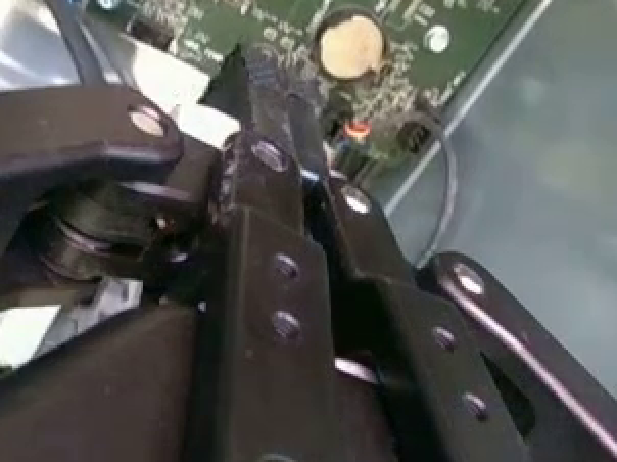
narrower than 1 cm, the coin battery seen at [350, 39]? no
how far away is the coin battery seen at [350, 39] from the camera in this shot around 0.242 m
